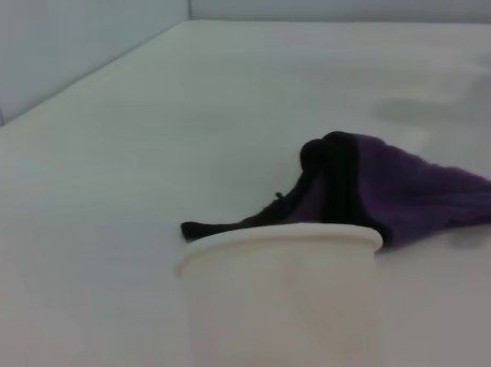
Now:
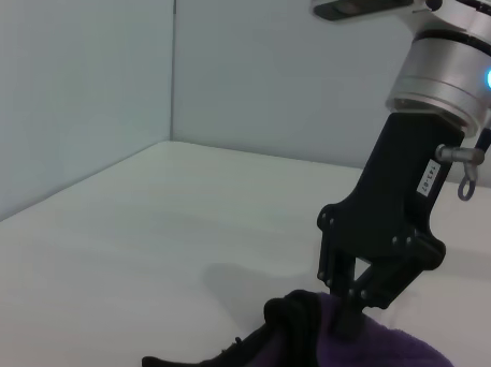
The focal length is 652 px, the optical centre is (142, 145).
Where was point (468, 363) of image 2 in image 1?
out of view
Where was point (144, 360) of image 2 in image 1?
[183, 225]
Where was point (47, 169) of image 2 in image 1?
[63, 59]
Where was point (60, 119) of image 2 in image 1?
[69, 5]
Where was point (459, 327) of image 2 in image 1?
out of view
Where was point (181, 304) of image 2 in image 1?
[215, 170]
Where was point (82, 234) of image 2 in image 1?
[106, 118]
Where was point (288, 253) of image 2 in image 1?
[324, 110]
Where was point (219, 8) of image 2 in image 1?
out of view
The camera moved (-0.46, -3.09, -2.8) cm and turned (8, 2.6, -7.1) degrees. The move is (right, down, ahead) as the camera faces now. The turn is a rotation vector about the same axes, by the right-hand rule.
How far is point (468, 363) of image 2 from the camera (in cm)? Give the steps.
In image 1: out of view, so can't triangulate
Depth by eye ≈ 43.1 cm
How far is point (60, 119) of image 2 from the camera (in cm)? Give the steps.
In image 1: (69, 5)
Lens distortion: small
Corrected for the turn = (69, 5) rotated by (-8, -2.6, 7.1) degrees = (53, 88)
Disparity in y = 88 - 119 = -31 px
Pixels from centre = 88 - 145 = -57 px
Depth = (focal length × move down - pixels from centre × move ahead) / disparity = (652 × (-3.09) - (-57) × (-2.8)) / (-31) = (-2014.68 - 159.6) / (-31) = -2174.28 / (-31) = 70.1 cm
